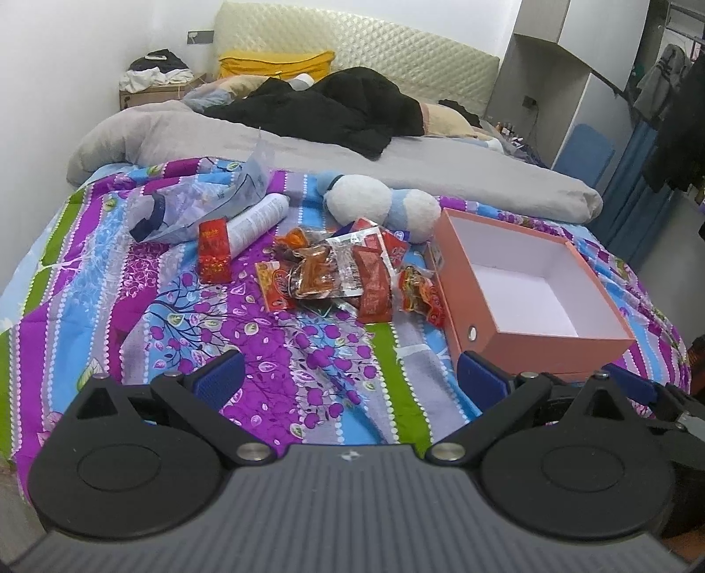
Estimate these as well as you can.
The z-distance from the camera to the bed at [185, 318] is 15.9 inches.
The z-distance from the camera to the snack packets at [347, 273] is 20.5 inches.
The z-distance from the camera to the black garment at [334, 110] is 33.6 inches.
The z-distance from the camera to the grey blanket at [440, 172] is 34.1 inches.
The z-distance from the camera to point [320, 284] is 19.4 inches.
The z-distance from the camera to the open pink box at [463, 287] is 18.5 inches.
